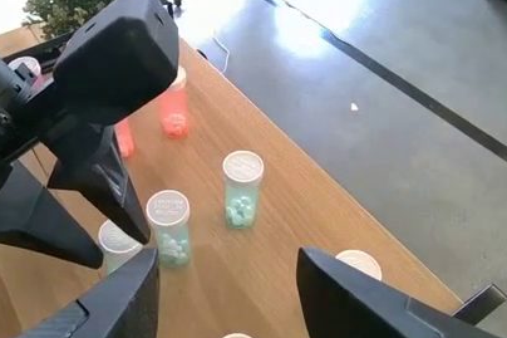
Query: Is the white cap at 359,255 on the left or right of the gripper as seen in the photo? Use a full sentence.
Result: Relative to the gripper, the white cap at 359,255 is on the right.
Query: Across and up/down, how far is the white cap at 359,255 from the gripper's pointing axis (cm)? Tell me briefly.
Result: Move 8.0 cm to the right and 5.6 cm down.
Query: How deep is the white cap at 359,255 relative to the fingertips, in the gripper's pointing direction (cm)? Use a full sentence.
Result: The white cap at 359,255 lies ahead of the gripper tips, along the gripper axis, by 10.4 cm.
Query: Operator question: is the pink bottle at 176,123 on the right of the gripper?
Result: no
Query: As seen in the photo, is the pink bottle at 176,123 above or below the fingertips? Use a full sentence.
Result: In the photo, the pink bottle at 176,123 is above the fingertips.
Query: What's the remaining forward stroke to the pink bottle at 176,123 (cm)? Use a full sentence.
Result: The gripper's remaining advance to be level with the pink bottle at 176,123 is 25.9 cm.
